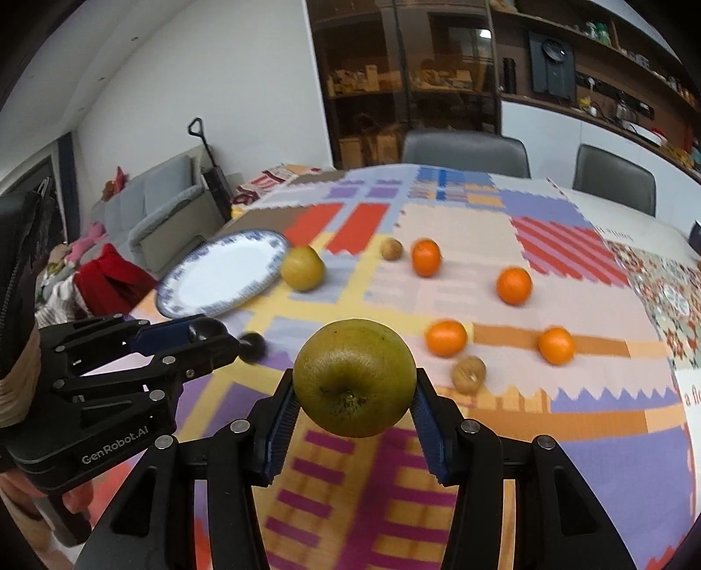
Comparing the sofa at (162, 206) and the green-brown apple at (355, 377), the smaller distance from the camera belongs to the green-brown apple.
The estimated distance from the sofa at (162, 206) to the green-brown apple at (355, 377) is two hundred two centimetres.
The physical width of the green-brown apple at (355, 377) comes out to five centimetres.
